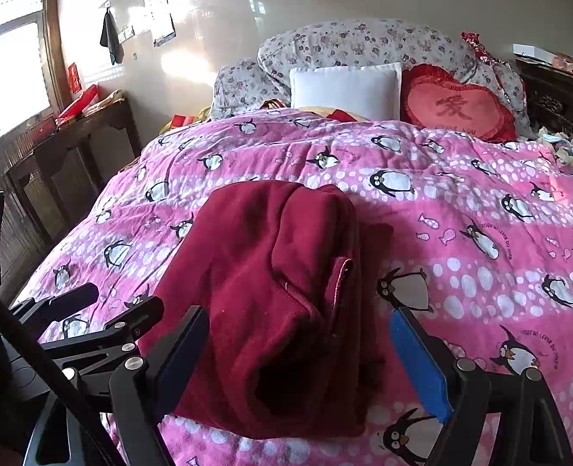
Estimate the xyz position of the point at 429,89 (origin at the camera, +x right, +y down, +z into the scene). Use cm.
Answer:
(48.1, -49.2, 70.6)

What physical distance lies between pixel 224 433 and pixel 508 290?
0.920 feet

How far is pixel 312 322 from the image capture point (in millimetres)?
142

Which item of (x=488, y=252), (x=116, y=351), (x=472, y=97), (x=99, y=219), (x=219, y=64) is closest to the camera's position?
(x=116, y=351)

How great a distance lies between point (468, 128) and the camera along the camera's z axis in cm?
60.9

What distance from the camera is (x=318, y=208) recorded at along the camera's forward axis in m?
0.227

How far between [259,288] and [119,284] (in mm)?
235

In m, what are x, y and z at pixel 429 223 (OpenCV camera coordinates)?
(0.150, -0.010, 0.249)

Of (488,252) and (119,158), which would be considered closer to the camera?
(488,252)

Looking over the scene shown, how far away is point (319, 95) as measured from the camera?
789 mm

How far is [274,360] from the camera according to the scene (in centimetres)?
12.6

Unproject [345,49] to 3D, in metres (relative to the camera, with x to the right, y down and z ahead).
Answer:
(0.208, -0.682, 0.791)

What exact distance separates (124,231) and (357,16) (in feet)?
3.910

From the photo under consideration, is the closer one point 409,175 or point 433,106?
point 409,175

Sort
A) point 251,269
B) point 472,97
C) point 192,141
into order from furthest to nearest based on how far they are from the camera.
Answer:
point 472,97
point 192,141
point 251,269

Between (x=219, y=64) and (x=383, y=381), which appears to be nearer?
(x=383, y=381)

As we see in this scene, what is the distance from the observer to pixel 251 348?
0.132m

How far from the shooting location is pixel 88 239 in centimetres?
35.2

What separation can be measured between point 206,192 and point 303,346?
1.046 ft

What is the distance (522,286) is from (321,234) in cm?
22.0

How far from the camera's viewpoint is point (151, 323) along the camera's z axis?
14.7 cm

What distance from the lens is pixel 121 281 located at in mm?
297

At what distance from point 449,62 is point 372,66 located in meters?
0.308
